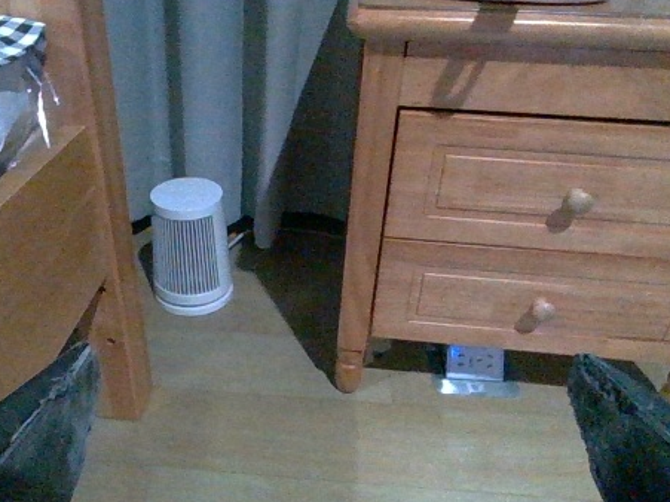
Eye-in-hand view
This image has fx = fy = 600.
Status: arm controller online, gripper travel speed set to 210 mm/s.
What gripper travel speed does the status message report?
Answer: 210 mm/s
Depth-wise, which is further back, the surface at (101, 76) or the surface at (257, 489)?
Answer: the surface at (257, 489)
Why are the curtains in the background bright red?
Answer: The curtains aren't bright red; they are a grayish blue.
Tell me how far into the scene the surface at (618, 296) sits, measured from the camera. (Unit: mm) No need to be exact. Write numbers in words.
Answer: six hundred ninety-four millimetres
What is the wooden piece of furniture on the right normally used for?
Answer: Storing things in drawers
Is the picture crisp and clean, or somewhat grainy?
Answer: Somewhat grainy
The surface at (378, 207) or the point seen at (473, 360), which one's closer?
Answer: the surface at (378, 207)
